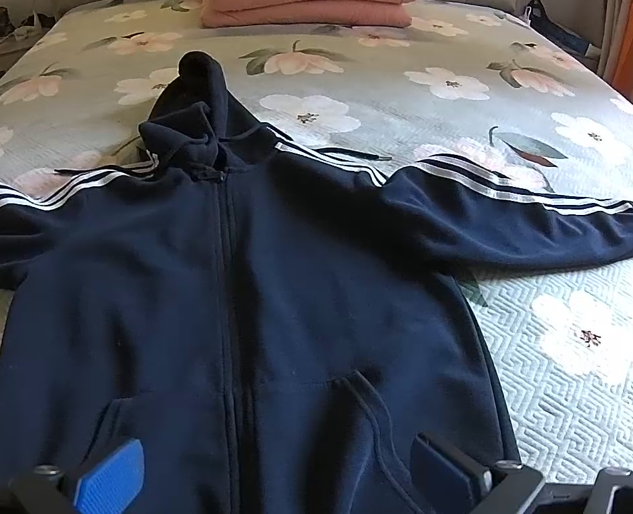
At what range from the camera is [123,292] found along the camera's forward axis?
0.491 m

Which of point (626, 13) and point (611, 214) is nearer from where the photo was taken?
point (611, 214)

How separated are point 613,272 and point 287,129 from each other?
546 millimetres

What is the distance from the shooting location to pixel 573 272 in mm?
586

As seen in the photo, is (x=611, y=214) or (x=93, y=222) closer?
(x=93, y=222)

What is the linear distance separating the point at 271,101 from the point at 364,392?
639mm

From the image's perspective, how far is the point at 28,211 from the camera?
22.07 inches

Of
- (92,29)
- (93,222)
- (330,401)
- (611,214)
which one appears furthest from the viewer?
(92,29)

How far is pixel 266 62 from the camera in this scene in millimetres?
1056

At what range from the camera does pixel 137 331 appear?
1.495 ft

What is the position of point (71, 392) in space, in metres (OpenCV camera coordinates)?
(-0.222, 0.119, 0.398)

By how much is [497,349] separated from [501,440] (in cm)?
11.2

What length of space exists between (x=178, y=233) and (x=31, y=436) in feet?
0.948

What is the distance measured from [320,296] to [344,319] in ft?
0.128

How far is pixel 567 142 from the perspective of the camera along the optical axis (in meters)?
0.890

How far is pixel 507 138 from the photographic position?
0.858 m

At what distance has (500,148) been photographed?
2.701ft

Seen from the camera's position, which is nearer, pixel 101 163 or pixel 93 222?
pixel 93 222

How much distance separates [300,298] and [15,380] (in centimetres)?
29.7

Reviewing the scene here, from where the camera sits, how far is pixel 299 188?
64.0 centimetres

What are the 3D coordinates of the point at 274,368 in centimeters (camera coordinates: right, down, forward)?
(-3.7, 9.8, 42.9)

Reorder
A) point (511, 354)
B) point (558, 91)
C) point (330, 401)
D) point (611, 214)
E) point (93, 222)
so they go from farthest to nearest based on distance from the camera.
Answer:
point (558, 91) > point (611, 214) > point (93, 222) > point (511, 354) > point (330, 401)

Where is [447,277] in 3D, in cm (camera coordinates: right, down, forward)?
(14.5, 2.0, 53.7)
